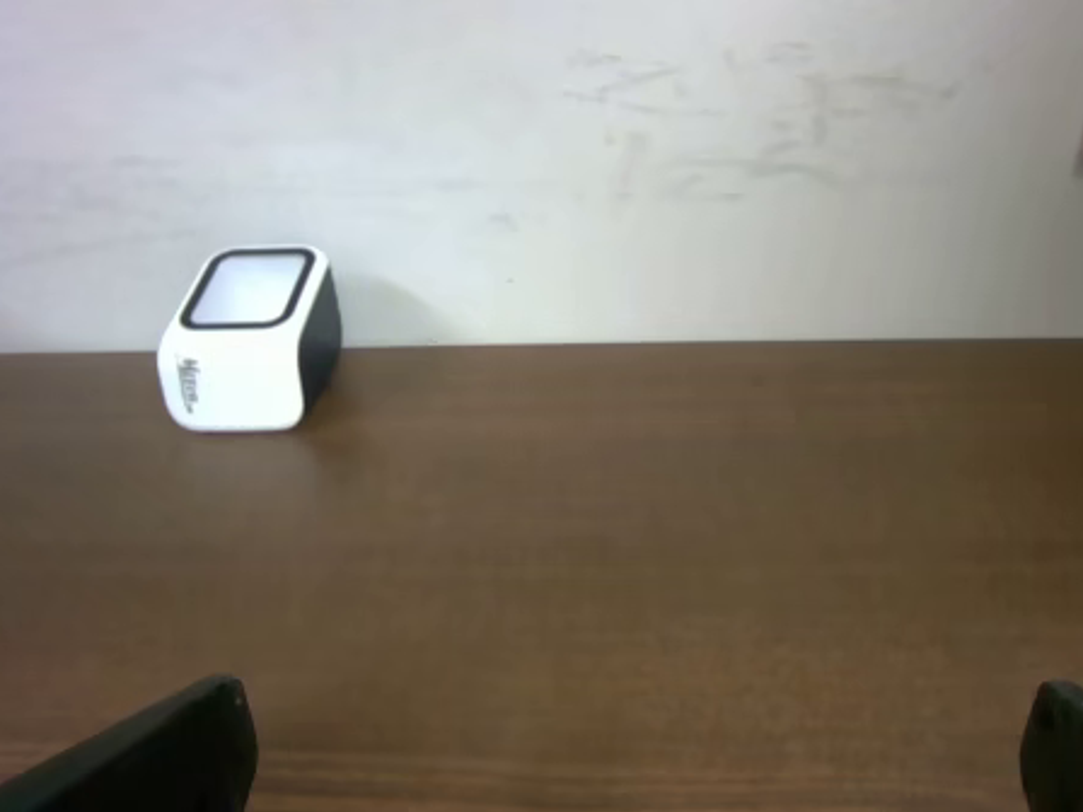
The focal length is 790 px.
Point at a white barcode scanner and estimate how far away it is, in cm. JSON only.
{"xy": [250, 339], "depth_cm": 49.2}
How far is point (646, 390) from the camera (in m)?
0.56
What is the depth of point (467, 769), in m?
0.29
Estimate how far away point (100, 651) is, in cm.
34.1
